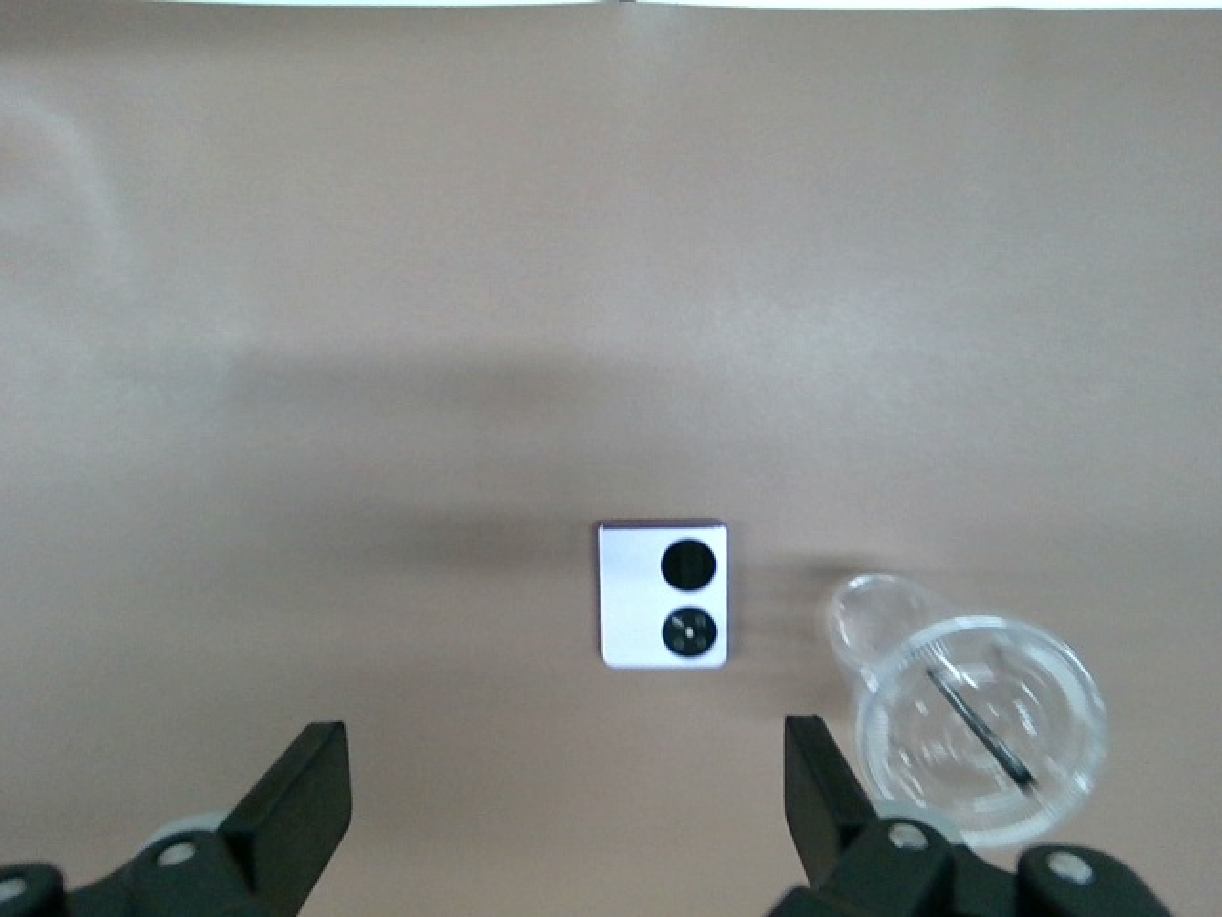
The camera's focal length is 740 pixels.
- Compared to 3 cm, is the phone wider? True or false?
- true
